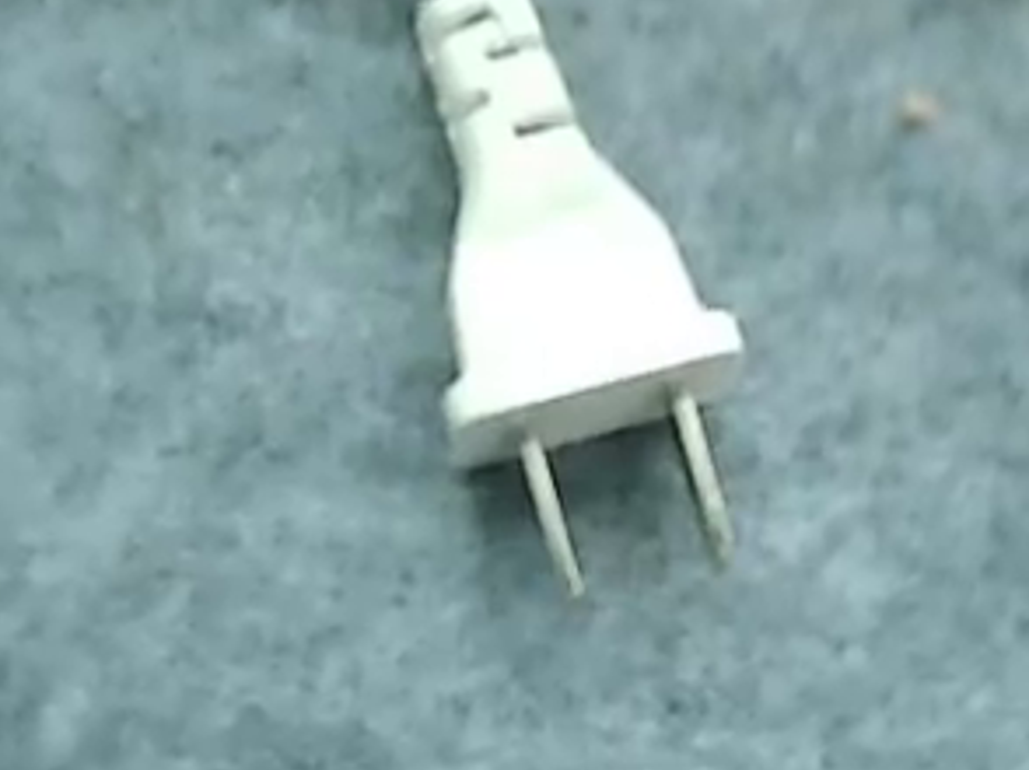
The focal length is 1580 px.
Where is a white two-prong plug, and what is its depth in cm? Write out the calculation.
Position in the image: (586, 327)
Opposite edges: (450, 289), (688, 271)
Size in the image = sqrt((688 - 450)**2 + (289 - 271)**2) = 239 px
Real size ~ 1.9 cm
Distance from the camera = focal length * real size / size in the image = 1580 * 1.9 / 239 = 12.6 cm
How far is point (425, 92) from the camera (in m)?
0.14
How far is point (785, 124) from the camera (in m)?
0.14
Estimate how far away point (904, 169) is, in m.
0.14
